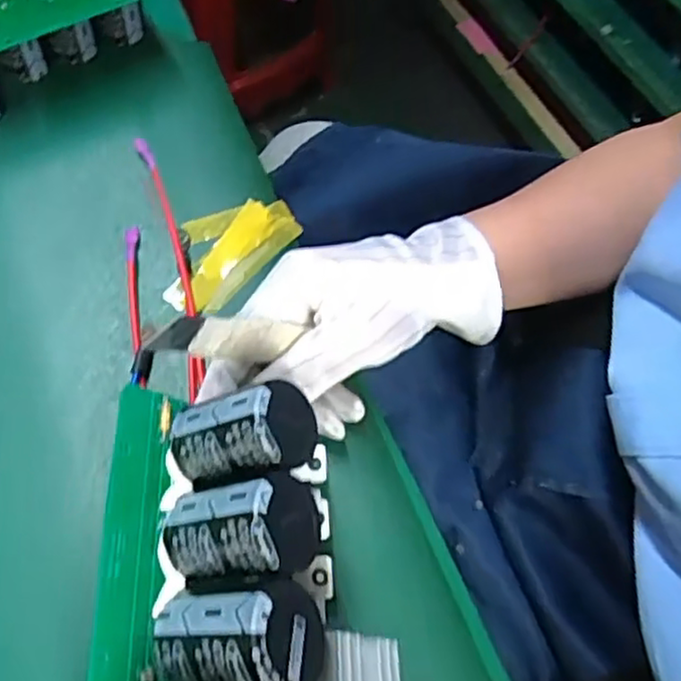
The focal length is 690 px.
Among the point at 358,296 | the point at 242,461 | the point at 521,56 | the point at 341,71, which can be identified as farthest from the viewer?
the point at 341,71

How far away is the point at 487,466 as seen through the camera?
0.45 m

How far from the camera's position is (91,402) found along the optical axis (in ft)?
1.15

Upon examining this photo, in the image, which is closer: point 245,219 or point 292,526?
point 292,526

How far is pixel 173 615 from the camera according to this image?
0.831ft

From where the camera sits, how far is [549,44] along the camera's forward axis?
1.17 metres

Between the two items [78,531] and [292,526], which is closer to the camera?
[292,526]

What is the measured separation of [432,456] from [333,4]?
1259mm

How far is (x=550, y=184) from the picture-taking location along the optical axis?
395 mm

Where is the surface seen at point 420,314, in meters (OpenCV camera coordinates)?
(0.033, -0.014, 0.324)

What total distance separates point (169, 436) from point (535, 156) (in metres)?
0.40

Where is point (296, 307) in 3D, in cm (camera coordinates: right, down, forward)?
(-2.2, -1.6, 31.2)

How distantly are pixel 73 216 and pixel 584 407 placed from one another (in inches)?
12.43

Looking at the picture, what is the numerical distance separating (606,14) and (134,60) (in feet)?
2.96

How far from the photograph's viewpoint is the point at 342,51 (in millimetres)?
1551

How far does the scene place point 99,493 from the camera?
34.4 cm

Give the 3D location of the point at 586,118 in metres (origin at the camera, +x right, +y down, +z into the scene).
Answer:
(0.394, -0.375, 1.181)

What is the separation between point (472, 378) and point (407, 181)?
6.15 inches

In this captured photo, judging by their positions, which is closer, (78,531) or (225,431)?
(225,431)

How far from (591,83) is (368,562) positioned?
106.5cm

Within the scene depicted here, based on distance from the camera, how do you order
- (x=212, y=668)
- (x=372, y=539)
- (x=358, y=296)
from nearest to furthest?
(x=212, y=668) < (x=358, y=296) < (x=372, y=539)

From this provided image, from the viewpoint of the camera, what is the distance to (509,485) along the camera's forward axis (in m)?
0.43

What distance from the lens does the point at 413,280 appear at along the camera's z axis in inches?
12.69
